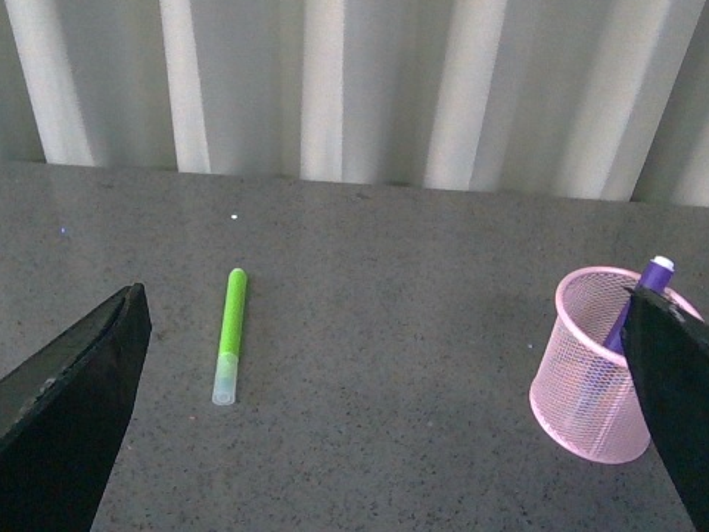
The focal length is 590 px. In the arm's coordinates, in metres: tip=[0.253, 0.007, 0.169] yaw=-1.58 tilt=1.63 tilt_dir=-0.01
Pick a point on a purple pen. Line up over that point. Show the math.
Purple pen: pixel (659, 270)
Going straight down, the gripper lands: below the picture
Offset right in the picture: about 0.210 m
Offset up in the picture: about 0.231 m
Picture right, in the arm's axes = (cos(yaw), sin(yaw)) = (cos(-1.58), sin(-1.58)) = (-0.009, -1.000)
Picture up, in the arm's axes = (-sin(yaw), cos(yaw)) = (1.000, -0.009)
Move = offset right * picture right + offset up * picture up = 0.210 * (-0.009, -1.000) + 0.231 * (1.000, -0.009) = (0.229, -0.212) m
Target = tip + move = (0.253, 0.007) + (0.229, -0.212) = (0.482, -0.205) m
Distance to move = sqrt(0.229^2 + (-0.212)^2) = 0.312 m
Lined up before the move (within 0.02 m)? 0.312 >= 0.02, so no
